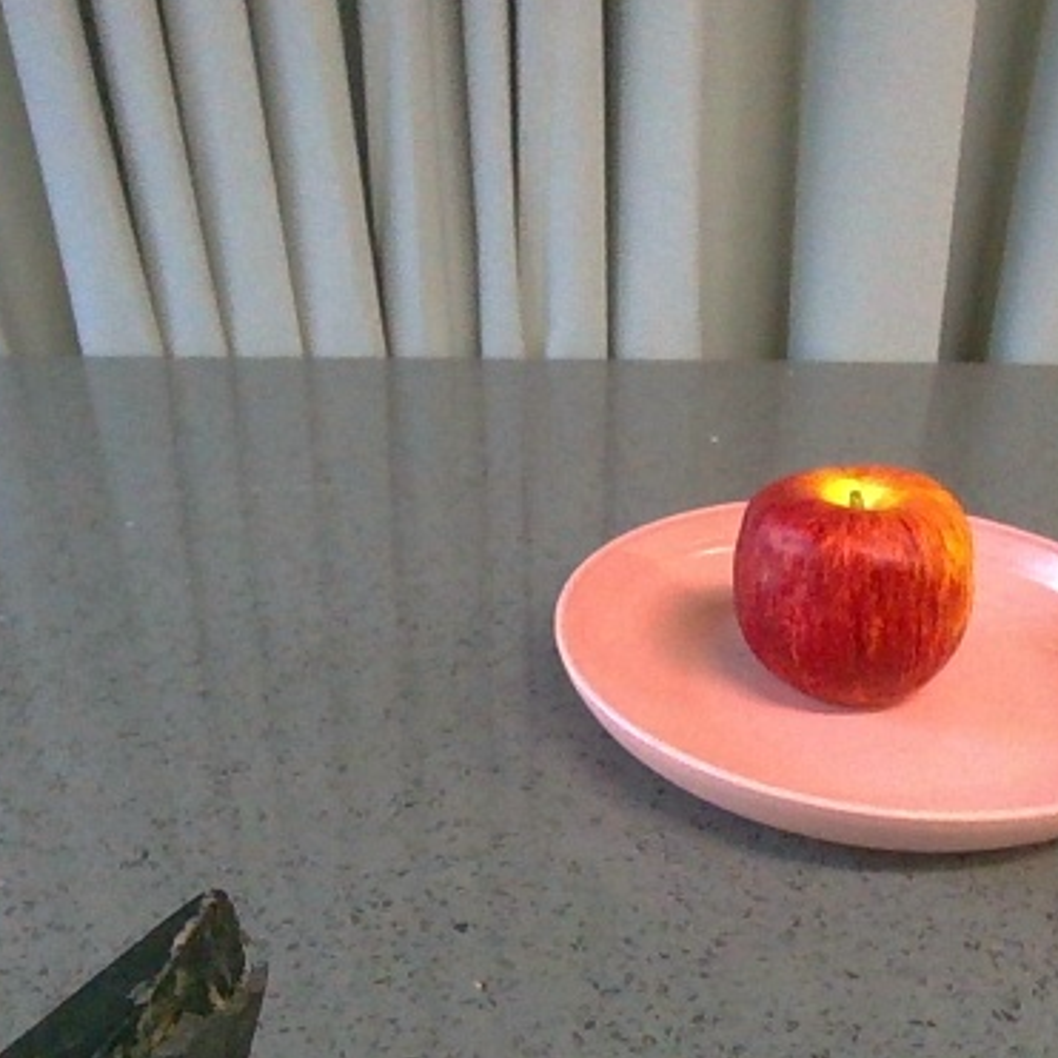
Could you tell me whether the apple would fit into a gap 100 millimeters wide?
Yes.
